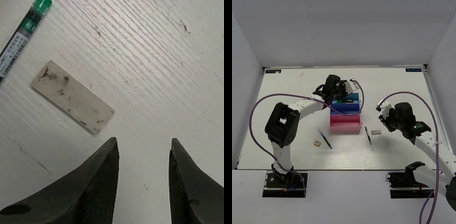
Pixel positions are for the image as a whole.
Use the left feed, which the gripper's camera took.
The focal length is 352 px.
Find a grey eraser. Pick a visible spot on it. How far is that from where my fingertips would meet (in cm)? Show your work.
Where the fingertips would meet: at (143, 146), depth ≈ 14.9 cm
Grey eraser: at (73, 98), depth ≈ 22.9 cm
Forward = object depth - fingertip depth = 22.9 - 14.9 = 8.0 cm
Right of the fingertips ≈ -4.9 cm
Down from the fingertips ≈ -2.3 cm
Straight-line distance = √(forward² + right² + down²) = √(8.0² + (-4.9)² + (-2.3)²) = 9.7 cm
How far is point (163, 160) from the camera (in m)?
0.256
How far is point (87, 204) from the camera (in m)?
0.085
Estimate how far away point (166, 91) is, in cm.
25.3
